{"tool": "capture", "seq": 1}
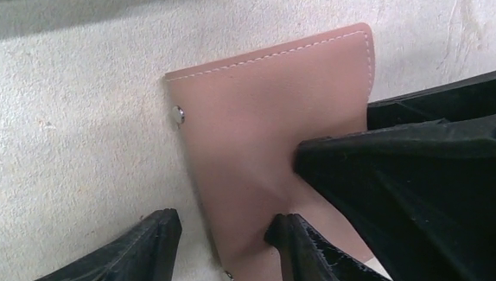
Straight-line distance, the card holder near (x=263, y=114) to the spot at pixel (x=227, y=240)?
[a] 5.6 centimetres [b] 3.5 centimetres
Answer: a
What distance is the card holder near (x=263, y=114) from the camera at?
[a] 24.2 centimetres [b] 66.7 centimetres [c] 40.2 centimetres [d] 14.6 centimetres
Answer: d
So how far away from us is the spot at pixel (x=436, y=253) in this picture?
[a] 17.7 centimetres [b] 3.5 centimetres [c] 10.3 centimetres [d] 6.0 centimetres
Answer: c
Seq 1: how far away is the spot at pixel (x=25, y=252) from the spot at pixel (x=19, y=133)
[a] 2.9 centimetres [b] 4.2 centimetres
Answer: b
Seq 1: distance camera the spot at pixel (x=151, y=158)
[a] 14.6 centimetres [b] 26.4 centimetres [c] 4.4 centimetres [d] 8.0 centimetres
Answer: a
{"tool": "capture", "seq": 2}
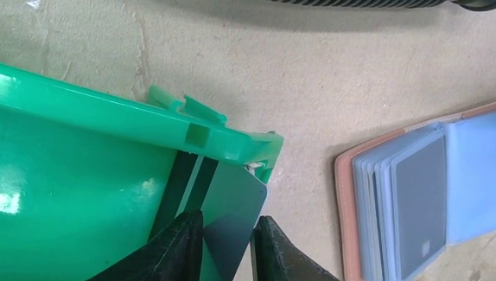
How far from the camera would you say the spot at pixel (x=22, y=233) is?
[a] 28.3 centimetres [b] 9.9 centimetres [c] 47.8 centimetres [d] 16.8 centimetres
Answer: d
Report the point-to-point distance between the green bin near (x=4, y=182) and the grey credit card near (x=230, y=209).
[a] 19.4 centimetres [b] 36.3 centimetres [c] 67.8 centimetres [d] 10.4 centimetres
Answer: d
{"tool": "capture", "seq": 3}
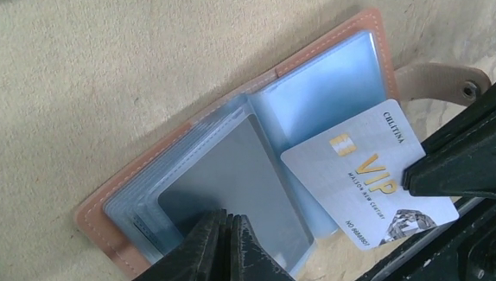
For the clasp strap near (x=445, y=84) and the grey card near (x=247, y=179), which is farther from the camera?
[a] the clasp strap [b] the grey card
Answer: a
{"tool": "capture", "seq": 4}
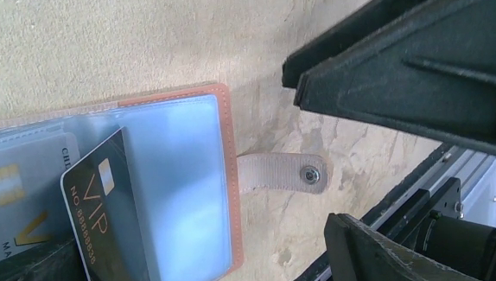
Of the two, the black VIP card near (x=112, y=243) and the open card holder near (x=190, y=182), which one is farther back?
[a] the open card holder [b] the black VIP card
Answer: a
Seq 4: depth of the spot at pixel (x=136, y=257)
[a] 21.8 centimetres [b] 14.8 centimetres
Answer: b
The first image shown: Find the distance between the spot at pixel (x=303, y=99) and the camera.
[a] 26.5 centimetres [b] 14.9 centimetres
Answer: b
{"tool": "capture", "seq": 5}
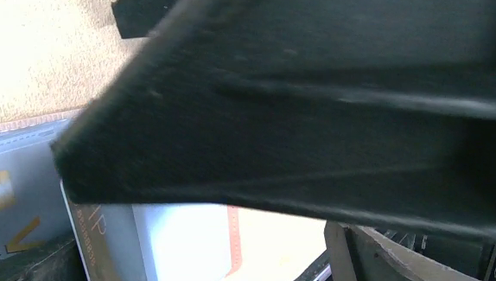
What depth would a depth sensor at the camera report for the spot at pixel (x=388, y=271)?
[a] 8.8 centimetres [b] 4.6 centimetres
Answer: a
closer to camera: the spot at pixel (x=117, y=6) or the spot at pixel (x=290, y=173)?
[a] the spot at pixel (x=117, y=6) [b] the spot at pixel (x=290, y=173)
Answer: b
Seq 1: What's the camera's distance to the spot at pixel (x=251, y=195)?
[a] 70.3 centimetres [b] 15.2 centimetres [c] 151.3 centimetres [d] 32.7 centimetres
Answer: b
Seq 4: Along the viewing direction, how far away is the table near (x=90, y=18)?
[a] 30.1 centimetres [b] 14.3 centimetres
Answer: b
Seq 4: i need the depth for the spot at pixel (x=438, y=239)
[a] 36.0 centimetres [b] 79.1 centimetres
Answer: a
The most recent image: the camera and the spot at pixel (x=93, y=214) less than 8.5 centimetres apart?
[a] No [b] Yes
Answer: a
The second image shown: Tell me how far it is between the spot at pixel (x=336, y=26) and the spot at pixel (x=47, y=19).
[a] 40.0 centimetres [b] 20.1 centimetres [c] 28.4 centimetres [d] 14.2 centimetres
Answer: d
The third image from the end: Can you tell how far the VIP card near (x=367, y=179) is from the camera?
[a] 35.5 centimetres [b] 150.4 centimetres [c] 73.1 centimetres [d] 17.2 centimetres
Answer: d
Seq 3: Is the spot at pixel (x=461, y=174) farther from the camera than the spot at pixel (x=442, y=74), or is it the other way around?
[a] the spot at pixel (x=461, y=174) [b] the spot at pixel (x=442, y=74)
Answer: b
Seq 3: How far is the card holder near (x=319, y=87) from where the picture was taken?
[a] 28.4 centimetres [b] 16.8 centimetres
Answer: b
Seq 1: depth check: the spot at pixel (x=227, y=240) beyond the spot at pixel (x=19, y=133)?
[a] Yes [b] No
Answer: a
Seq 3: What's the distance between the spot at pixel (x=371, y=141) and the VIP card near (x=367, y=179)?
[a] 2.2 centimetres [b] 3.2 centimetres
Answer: a
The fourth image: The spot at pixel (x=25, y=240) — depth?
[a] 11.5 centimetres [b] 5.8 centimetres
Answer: a
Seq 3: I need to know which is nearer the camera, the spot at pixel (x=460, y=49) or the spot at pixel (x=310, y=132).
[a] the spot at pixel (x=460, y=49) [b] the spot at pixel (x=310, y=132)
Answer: b
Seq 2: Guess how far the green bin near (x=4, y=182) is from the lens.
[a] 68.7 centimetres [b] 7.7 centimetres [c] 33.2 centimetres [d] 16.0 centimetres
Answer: d
